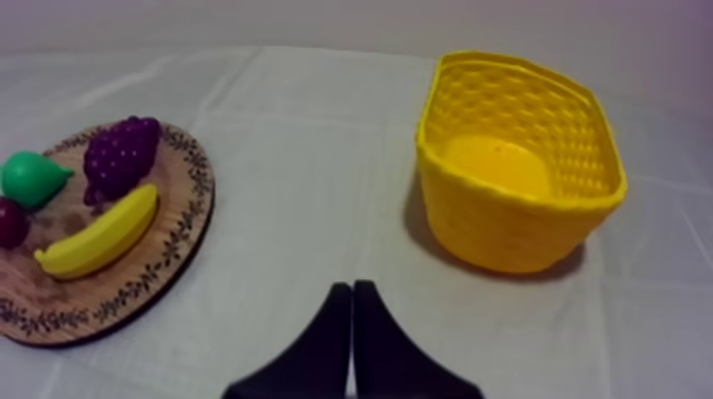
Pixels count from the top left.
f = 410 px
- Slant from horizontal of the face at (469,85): 81 degrees
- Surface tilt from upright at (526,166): 86 degrees
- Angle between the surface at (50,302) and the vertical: 87 degrees
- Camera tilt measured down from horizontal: 47 degrees
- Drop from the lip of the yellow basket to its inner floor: 4.0 inches
